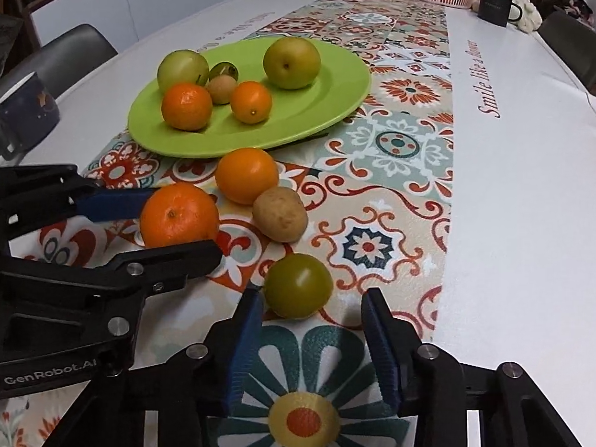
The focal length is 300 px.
To tow the small brown fruit at (279, 212) farther from the black mug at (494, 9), which way should the robot drag it, right or left?
=> left
If you crop this photo from the top edge downward, is the black mug the last of the two to be cut away, compared with the small brown fruit at (279, 212)?
=> no
If paint floods the photo upward from the bottom, does the black mug stay clear of it longer than the small brown fruit at (279, 212)?
=> yes
With x set to the black mug's center column, would img[:, x:] contain the small brown fruit at (279, 212)'s center?
=> no
